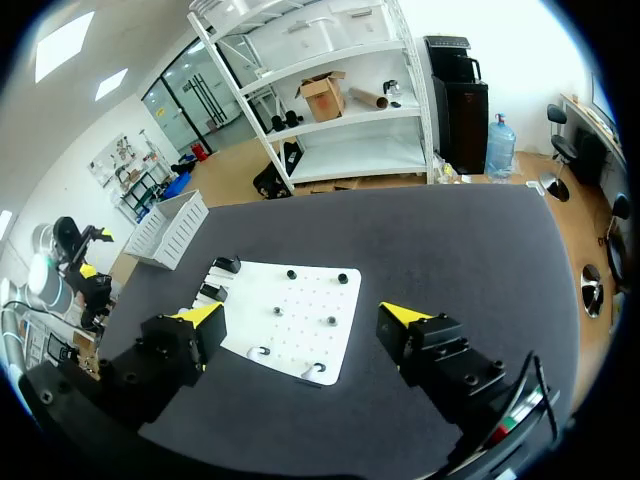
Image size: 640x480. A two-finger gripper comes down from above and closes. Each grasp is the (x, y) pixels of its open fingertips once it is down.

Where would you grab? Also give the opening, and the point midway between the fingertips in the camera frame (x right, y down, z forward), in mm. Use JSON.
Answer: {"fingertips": [[225, 276], [233, 257]], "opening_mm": 44, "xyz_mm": [-148, 63, 379]}

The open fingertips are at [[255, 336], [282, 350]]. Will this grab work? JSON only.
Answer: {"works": false, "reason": "misses"}

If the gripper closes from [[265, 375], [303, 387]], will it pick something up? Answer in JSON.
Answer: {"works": false, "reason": "misses"}

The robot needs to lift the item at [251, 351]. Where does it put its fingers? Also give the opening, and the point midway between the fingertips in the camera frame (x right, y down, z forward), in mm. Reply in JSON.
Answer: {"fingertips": [[245, 354], [277, 365]], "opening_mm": 54, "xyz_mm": [-62, 167, 239]}

